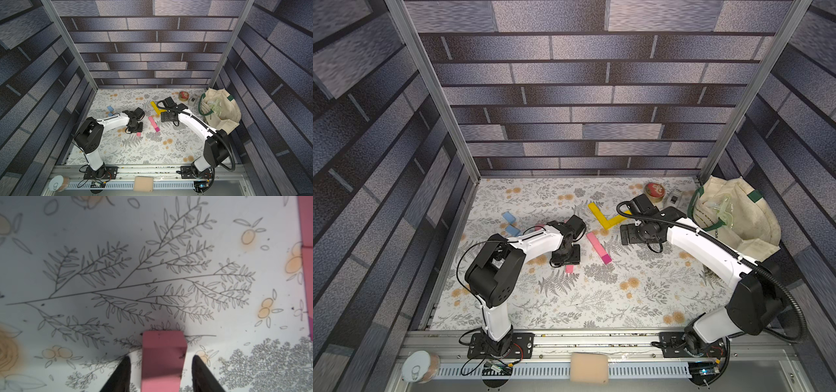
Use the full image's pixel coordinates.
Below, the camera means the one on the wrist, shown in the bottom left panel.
How far is it from the surface at 99,310 over to the lone pink brick @ 162,372? Answer in mm. Use a full sentence.
=> The Euclidean distance from the surface at 99,310 to the lone pink brick @ 162,372 measures 57 millimeters.
I'm wondering how far the surface at 254,383 is from the surface at 278,220. Answer in mm. Use a full sentence.
=> The distance separating the surface at 278,220 and the surface at 254,383 is roughly 140 millimeters.
Estimate depth: the lone pink brick @ 162,372. Answer in mm. Use a full sentence.
=> The lone pink brick @ 162,372 has a depth from the camera of 89 millimeters.
What distance is the surface at 242,214 from the camera at? Answer in mm. Use a full sentence.
=> From where the picture was taken, the surface at 242,214 is about 70 millimeters away.
Please report the distance between the lens and the surface at 99,310. Answer in mm. Use a full sentence.
=> The distance from the camera to the surface at 99,310 is 84 millimeters.
How far back from the lens is the surface at 173,373? Answer in mm. Use a full sentence.
=> The camera depth at the surface at 173,373 is 90 millimeters.
Estimate how far the surface at 173,373 lies from the surface at 244,262 in the physical scene. Answer in mm. Use a full sentence.
=> Measured point to point, the surface at 244,262 and the surface at 173,373 are 84 millimeters apart.
